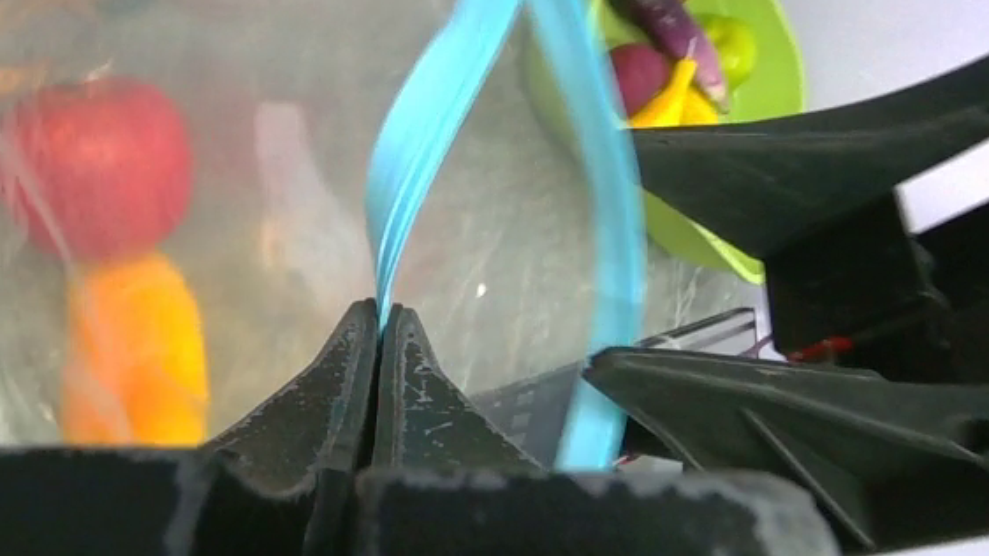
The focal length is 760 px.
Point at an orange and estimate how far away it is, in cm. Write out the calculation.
Pixel: (134, 402)
Opposite edges: (69, 348), (202, 351)
Apparent size = √((202 − 69)² + (351 − 348)²) = 133 px
Physical size ≈ 5.9 cm
Depth = focal length × physical size / apparent size = 760 × 5.9 / 133 = 33.7 cm
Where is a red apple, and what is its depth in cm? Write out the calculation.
Pixel: (88, 168)
Opposite edges: (79, 85), (103, 259)
Apparent size = √((103 − 79)² + (259 − 85)²) = 176 px
Physical size ≈ 7.7 cm
Depth = focal length × physical size / apparent size = 760 × 7.7 / 176 = 33.2 cm
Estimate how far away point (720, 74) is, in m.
0.676
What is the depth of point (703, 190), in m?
0.244
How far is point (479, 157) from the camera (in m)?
0.541
